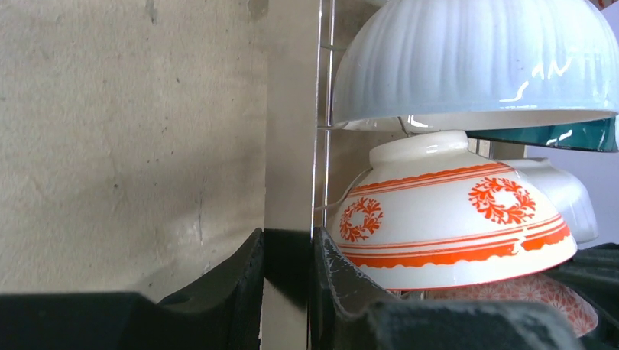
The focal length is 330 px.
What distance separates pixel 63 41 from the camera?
124 millimetres

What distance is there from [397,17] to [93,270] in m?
0.16

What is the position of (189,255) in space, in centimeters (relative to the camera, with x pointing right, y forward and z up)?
(-6.1, 16.8, -4.1)

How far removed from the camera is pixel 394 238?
0.414 feet

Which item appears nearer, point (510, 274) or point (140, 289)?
point (510, 274)

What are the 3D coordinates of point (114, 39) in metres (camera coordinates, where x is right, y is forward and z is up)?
(-0.081, 0.135, 0.056)

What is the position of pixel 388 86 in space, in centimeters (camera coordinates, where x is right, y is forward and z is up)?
(2.8, 11.4, 3.1)

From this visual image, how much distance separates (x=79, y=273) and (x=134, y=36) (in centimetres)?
10.3

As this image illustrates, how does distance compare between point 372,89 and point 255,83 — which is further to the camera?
point 255,83

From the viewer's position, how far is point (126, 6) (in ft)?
0.45

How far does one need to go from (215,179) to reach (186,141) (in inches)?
1.01

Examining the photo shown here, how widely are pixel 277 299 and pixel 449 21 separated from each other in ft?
0.38

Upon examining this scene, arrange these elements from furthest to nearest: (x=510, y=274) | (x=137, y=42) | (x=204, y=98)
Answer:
(x=204, y=98), (x=137, y=42), (x=510, y=274)

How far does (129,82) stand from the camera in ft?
0.46

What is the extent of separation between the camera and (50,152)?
125 mm

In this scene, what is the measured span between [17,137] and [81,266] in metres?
0.06

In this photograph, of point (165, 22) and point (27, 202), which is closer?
point (27, 202)

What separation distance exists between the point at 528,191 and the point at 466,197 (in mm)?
29

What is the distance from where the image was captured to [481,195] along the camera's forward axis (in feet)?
0.41

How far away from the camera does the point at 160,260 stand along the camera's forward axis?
15.8cm

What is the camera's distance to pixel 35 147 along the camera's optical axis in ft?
0.40

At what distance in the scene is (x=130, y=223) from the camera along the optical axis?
0.15 metres

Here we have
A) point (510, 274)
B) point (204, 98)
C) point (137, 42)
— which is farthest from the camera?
point (204, 98)
